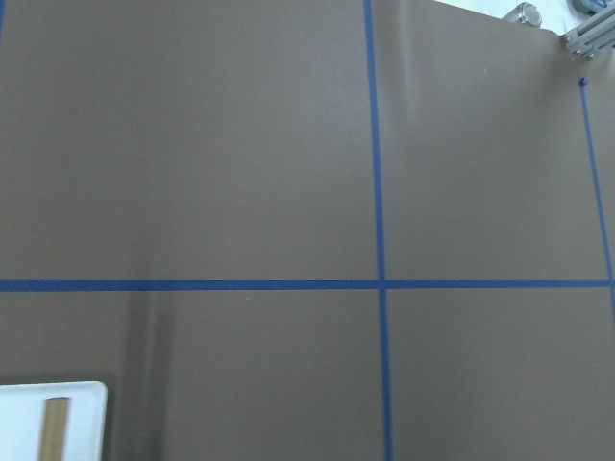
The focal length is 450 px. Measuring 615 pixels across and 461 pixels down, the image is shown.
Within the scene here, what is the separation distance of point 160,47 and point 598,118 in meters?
0.679

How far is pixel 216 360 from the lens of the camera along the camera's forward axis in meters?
0.431

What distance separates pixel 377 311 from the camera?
50.7cm

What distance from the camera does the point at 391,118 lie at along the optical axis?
566 mm

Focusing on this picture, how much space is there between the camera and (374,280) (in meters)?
0.514

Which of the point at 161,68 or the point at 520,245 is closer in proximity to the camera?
the point at 161,68

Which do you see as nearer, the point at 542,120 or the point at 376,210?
the point at 376,210

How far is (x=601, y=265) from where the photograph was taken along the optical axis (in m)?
0.665

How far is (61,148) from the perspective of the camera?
0.414m

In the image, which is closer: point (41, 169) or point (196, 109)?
point (41, 169)

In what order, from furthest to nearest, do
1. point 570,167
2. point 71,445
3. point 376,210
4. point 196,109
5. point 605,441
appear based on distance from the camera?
point 570,167
point 605,441
point 376,210
point 196,109
point 71,445

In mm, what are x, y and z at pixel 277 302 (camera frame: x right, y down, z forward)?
(-32, 72, 465)

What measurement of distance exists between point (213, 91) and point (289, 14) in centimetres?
14.7

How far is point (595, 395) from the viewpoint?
2.012 ft

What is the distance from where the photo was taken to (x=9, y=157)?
395 millimetres

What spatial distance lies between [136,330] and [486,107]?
54.0 centimetres

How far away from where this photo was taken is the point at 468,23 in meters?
0.652

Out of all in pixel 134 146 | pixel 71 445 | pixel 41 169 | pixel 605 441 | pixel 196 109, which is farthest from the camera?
pixel 605 441

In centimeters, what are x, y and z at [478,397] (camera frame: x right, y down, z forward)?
(20.5, 19.8, 53.8)

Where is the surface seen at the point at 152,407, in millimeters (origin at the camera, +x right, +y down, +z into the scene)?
(-140, 157, 402)

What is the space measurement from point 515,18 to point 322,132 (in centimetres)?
52.5

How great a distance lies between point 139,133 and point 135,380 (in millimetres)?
235

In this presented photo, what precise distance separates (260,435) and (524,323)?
0.372 metres
